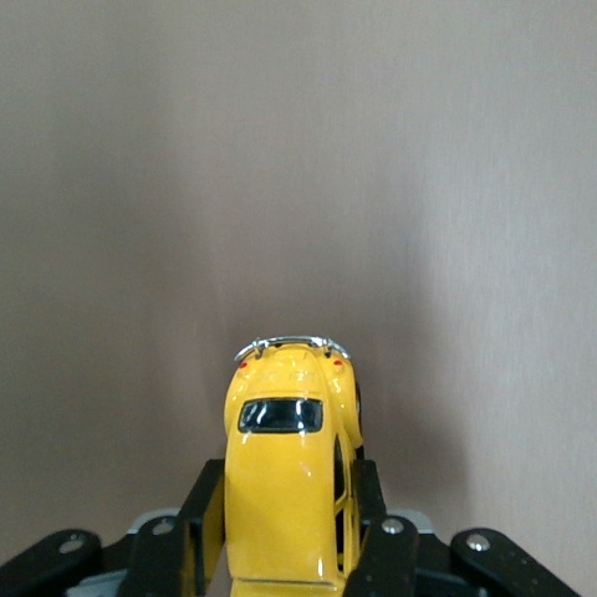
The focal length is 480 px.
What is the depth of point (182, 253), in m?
0.182
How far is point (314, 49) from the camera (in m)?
0.176
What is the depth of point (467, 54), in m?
0.168
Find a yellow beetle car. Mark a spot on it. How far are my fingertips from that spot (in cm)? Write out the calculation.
Where the fingertips would meet: pixel (289, 486), depth ≈ 16.4 cm
Yellow beetle car: pixel (292, 404), depth ≈ 14.0 cm
Forward = object depth - fingertip depth = 14.0 - 16.4 = -2.4 cm
Right of the fingertips ≈ 0.3 cm
Down from the fingertips ≈ -3.3 cm
Straight-line distance = √(forward² + right² + down²) = √((-2.4)² + 0.3² + (-3.3)²) = 4.1 cm
